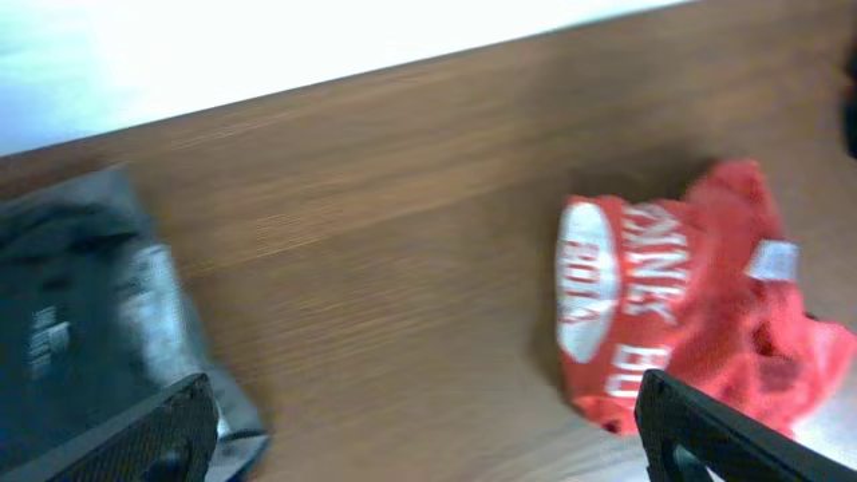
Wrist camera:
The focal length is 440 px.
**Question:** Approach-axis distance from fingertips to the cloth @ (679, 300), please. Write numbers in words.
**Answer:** twenty-three centimetres

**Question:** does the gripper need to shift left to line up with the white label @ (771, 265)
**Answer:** no

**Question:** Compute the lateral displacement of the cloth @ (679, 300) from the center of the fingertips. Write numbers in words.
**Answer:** right: twenty-one centimetres

